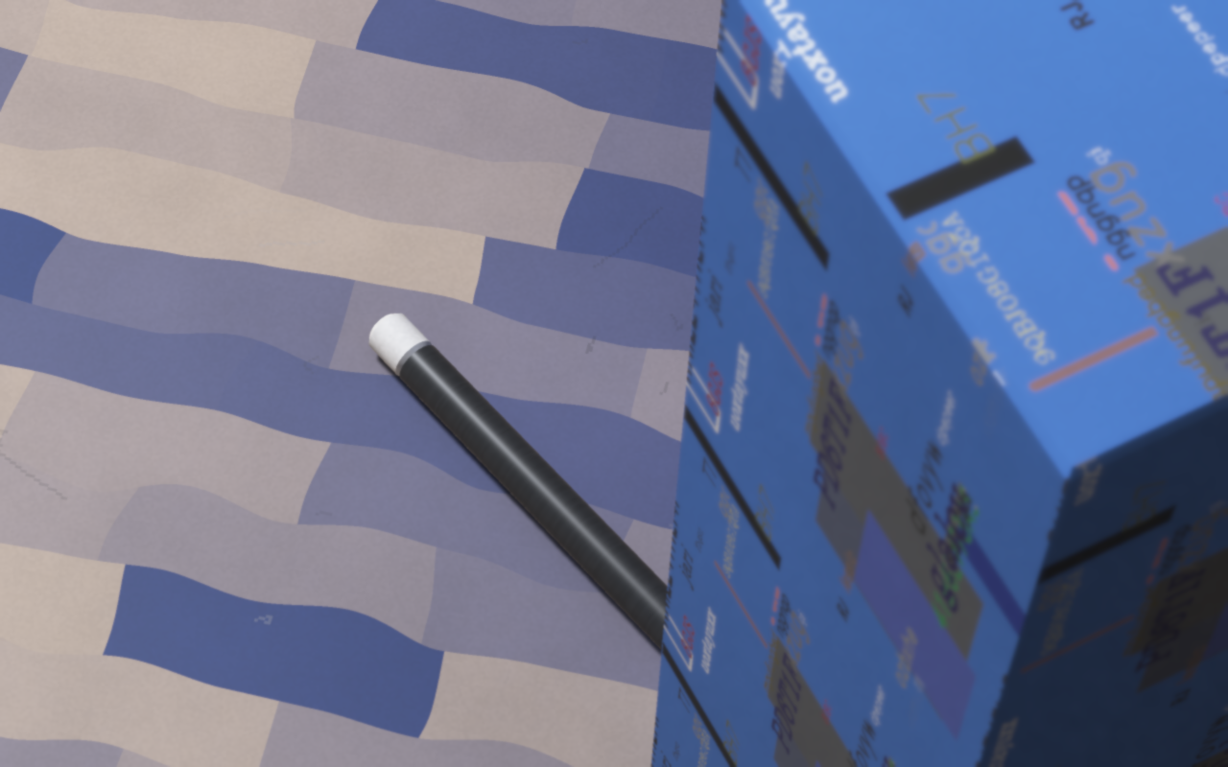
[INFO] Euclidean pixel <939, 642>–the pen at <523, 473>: 0.186 metres.
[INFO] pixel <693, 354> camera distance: 0.352 metres.
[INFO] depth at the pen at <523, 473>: 0.495 metres.
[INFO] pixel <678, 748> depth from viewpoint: 0.433 metres.
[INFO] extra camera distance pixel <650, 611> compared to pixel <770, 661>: 0.110 metres.
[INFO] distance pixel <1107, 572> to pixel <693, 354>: 0.074 metres.
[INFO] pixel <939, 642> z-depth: 0.315 metres.
